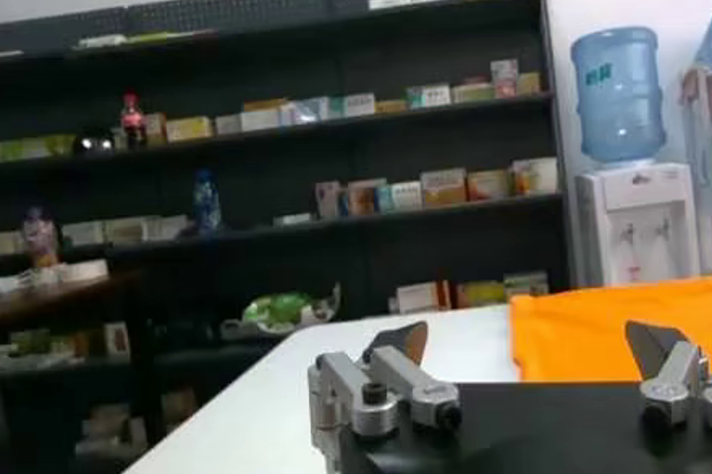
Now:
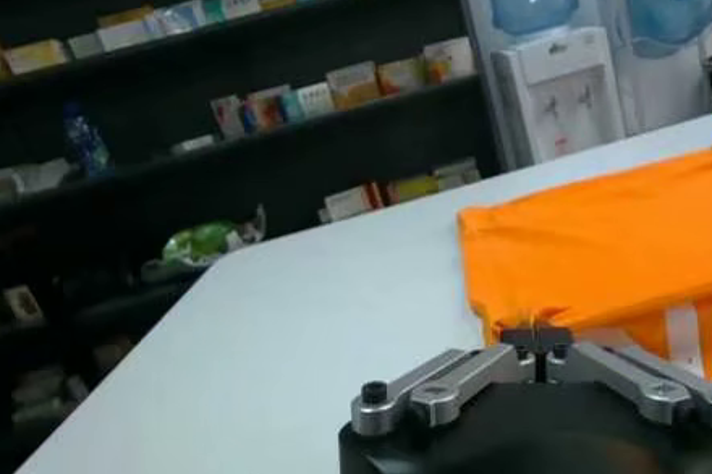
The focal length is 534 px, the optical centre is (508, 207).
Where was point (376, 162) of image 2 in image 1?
[451, 262]
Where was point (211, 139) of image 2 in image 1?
[308, 217]
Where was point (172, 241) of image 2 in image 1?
[253, 305]
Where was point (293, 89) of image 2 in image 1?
[389, 184]
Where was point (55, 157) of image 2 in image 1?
[179, 213]
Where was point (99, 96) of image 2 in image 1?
[227, 167]
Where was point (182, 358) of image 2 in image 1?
[247, 417]
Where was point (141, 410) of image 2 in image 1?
[204, 458]
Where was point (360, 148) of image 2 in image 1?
[438, 245]
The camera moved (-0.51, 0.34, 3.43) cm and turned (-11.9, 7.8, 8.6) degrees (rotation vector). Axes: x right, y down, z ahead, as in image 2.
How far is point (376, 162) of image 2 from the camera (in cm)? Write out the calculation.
Same point in image 1: (451, 262)
Lens distortion: small
Without the rotation = (451, 262) rotated by (11.9, -7.8, -8.6) degrees = (377, 165)
Parallax in y = 165 - 162 = 3 px, too small to triangulate
Estimated depth ≈ 184.5 cm
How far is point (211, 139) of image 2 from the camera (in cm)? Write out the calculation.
Same point in image 1: (308, 217)
Lens distortion: small
Without the rotation = (308, 217) rotated by (11.9, -7.8, -8.6) degrees = (212, 140)
Parallax in x = 212 - 211 = 1 px, too small to triangulate
Estimated depth ≈ 168.0 cm
